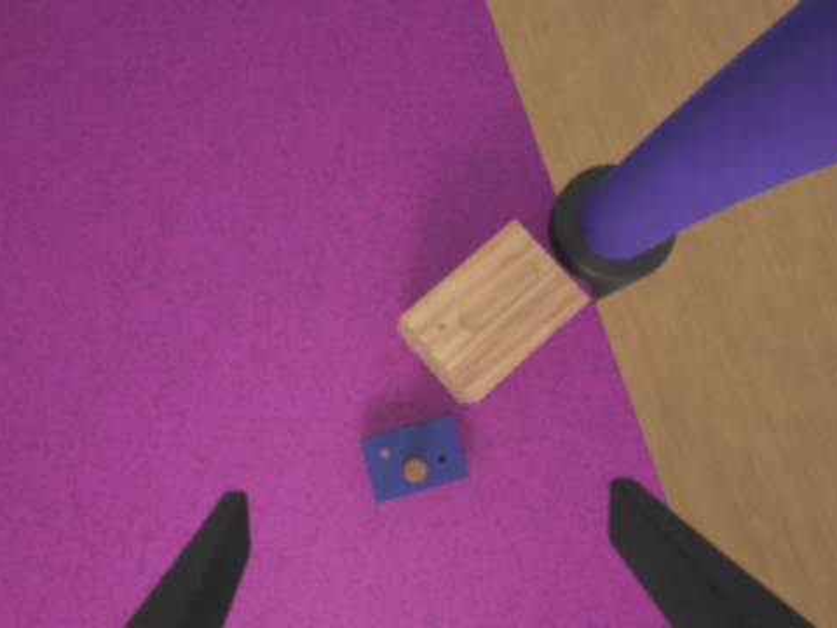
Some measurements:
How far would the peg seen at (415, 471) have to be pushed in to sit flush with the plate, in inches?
About 1.2 in.

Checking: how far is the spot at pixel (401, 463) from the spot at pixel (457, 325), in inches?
About 4.1 in.

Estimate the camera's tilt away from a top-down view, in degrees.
About 11 deg.

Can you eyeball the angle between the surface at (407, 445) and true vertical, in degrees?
About 90 deg.

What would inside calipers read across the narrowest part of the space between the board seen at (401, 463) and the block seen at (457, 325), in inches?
About 0.4 in.

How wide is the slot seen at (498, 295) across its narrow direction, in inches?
About 0.8 in.

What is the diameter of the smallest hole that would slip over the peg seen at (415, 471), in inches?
About 0.5 in.

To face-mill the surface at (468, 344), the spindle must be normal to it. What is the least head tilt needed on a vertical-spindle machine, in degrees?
About 0 deg.

